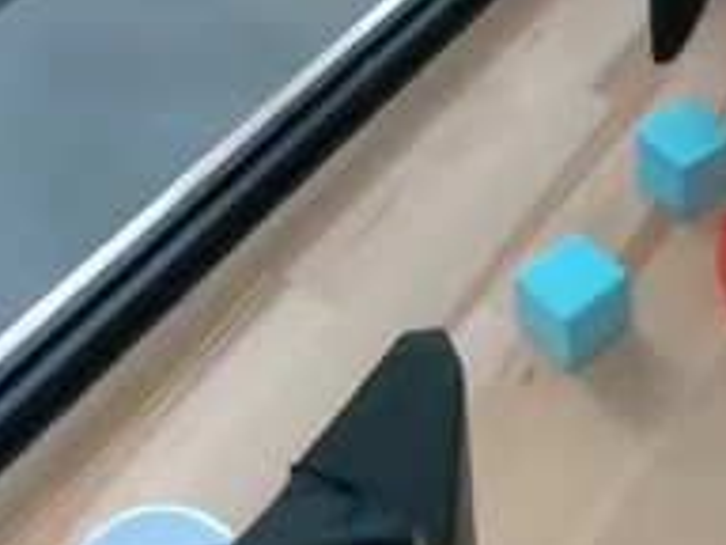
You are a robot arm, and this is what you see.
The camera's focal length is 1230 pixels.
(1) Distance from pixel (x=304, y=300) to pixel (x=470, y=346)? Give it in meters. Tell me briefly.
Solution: roughly 0.066 metres
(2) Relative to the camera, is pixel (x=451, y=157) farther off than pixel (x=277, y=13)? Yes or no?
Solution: No
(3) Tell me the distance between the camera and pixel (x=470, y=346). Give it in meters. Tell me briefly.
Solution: About 0.447 metres.
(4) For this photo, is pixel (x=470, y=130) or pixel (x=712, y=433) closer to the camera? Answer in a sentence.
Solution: Pixel (x=712, y=433) is in front.
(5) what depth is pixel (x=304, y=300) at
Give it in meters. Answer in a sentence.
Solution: It's about 0.473 metres away.
